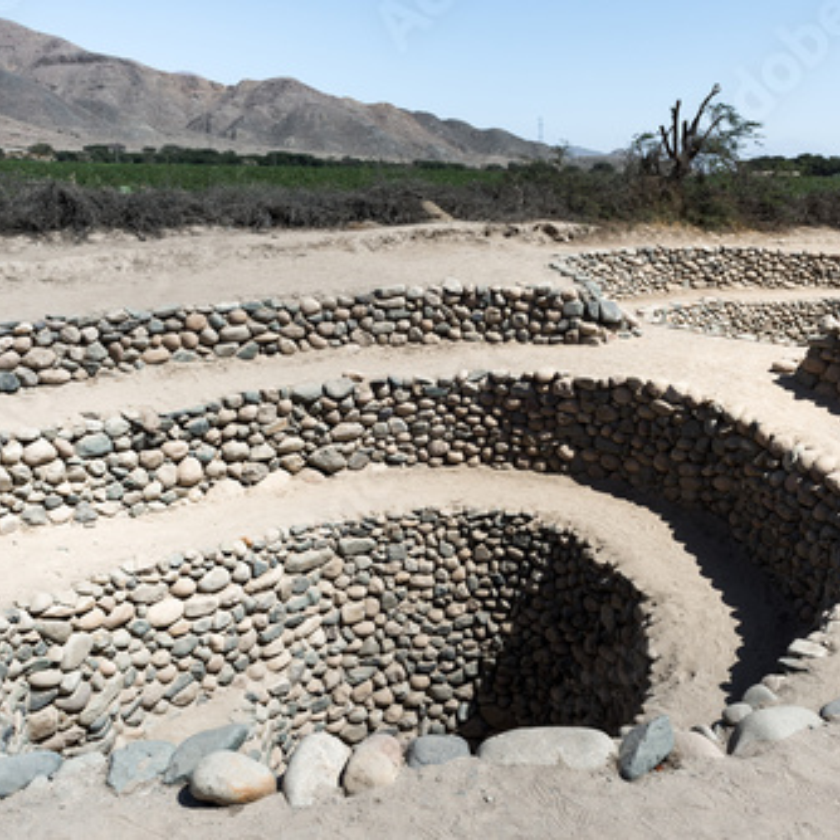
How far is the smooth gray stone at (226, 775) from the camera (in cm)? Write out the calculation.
Endpoints: (187, 781), (277, 781)
Actual size ~ 39.3 cm
Size in the image = 277 - 187 = 90 px
Focal length ~ 840 px
Distance = focal length * actual size / size in the image = 840 * 39.3 / 90 = 366.8 cm
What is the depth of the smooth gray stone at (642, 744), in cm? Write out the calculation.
Endpoints: (616, 765), (674, 729)
Actual size ~ 30.1 cm
Size in the image = sqrt((674 - 616)**2 + (765 - 729)**2) = 68 px
Distance = focal length * actual size / size in the image = 840 * 30.1 / 68 = 371.8 cm
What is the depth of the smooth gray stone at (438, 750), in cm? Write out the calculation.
Endpoints: (405, 753), (469, 745)
Actual size ~ 29.7 cm
Size in the image = sqrt((469 - 405)**2 + (753 - 745)**2) = 64 px
Distance = focal length * actual size / size in the image = 840 * 29.7 / 64 = 389.8 cm
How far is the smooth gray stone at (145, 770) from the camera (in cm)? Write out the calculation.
Endpoints: (105, 777), (176, 748)
Actual size ~ 35.7 cm
Size in the image = sqrt((176 - 105)**2 + (777 - 748)**2) = 77 px
Distance = focal length * actual size / size in the image = 840 * 35.7 / 77 = 389.5 cm
